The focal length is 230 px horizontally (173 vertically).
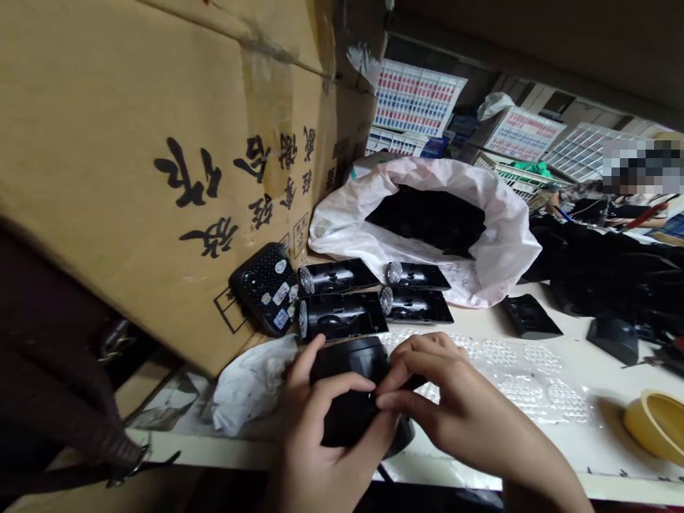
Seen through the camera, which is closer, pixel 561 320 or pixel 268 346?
pixel 268 346

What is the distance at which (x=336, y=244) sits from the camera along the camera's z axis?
0.41 m

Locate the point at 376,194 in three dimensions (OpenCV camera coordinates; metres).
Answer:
(0.056, -0.130, 0.349)

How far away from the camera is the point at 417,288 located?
1.212 ft

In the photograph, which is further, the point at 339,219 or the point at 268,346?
the point at 339,219

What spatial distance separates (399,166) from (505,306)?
0.38m

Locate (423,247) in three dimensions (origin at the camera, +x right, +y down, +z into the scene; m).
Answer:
(0.206, -0.031, 0.539)

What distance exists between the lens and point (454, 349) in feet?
0.64

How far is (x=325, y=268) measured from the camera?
0.38 m

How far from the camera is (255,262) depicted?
0.22 metres

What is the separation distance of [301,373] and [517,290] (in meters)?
0.53

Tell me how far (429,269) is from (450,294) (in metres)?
0.08

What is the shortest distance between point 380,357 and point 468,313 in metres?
0.25

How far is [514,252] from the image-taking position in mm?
346

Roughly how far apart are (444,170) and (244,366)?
0.41m

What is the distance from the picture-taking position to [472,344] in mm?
329

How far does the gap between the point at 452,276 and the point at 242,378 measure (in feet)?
1.30

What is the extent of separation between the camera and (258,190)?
0.632ft

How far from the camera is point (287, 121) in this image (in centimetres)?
19.3

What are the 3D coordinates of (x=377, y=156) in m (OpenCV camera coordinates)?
(0.073, -0.262, 0.434)
